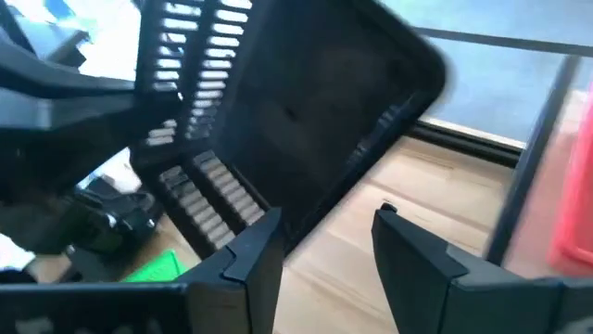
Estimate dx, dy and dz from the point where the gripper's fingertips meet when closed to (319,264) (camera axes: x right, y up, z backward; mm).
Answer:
(13, -107, -280)

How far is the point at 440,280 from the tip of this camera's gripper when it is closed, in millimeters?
50

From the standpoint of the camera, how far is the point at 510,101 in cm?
143.7

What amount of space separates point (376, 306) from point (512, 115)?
1.439 m

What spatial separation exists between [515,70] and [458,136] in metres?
1.490

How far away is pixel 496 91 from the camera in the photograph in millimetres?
1491

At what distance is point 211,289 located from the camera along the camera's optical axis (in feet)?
0.133

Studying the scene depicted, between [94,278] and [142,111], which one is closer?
[142,111]

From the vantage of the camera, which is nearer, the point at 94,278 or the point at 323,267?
the point at 323,267

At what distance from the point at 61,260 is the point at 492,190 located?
676 mm

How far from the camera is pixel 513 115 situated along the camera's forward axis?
1.387 m

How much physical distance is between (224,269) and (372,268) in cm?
34.0

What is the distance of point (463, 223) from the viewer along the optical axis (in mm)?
368

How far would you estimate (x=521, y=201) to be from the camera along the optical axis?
0.192m

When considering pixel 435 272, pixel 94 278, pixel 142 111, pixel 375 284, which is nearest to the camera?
pixel 435 272

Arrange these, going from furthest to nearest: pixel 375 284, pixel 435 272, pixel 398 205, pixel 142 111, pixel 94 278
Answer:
pixel 94 278, pixel 398 205, pixel 375 284, pixel 142 111, pixel 435 272

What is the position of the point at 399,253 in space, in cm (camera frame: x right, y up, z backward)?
(2.7, -2.3, -8.2)

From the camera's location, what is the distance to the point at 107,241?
44.0cm

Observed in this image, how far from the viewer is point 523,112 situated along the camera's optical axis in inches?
54.44

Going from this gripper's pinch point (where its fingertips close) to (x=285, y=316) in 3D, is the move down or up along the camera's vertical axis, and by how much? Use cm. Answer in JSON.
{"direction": "down", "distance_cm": 16.4}

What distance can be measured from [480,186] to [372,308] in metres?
0.209

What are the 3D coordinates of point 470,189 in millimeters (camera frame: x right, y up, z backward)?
(220, -28, -387)

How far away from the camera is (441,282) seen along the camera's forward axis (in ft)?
0.207

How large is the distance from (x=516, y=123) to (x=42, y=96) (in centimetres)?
166.2

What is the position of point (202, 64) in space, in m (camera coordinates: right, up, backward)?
(-0.057, 0.060, -0.174)

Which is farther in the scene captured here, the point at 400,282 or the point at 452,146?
the point at 452,146

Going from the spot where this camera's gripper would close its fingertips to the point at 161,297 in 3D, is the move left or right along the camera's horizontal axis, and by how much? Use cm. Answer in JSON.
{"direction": "left", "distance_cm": 2.7}
